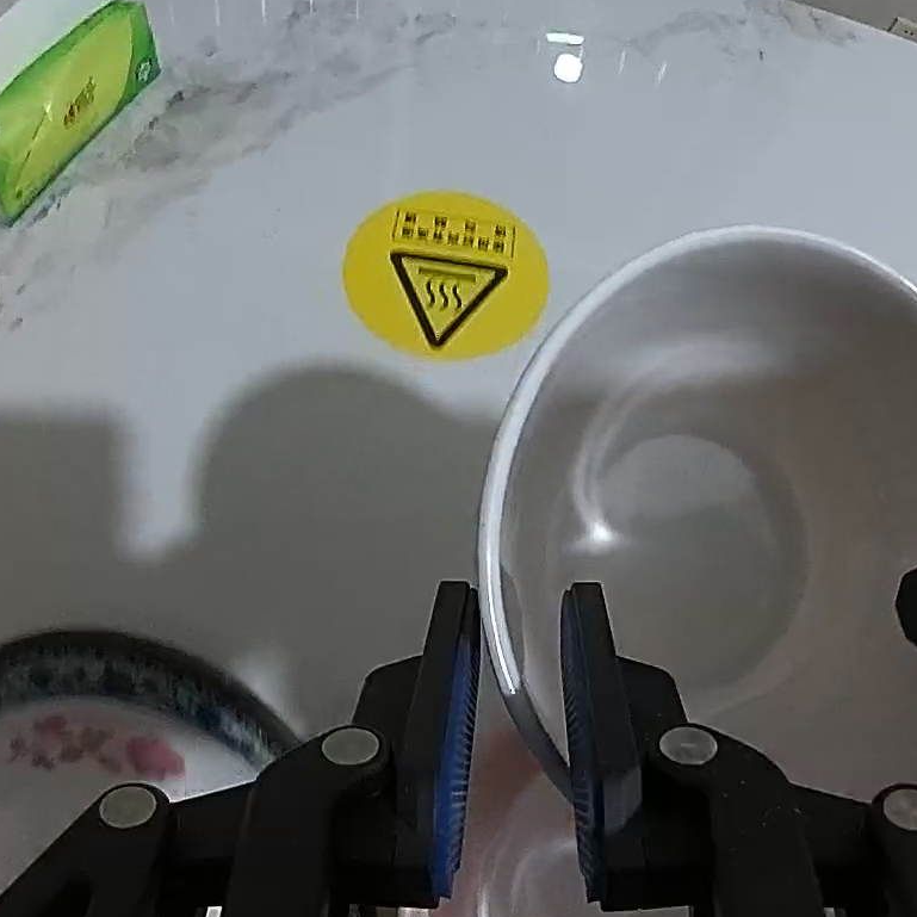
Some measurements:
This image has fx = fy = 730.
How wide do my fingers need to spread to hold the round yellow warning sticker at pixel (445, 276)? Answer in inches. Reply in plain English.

About 3.8in across.

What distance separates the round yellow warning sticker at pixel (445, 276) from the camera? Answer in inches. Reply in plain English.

13.5in.

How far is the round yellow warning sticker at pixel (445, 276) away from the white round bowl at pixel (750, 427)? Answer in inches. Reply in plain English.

My estimate is 8.3in.

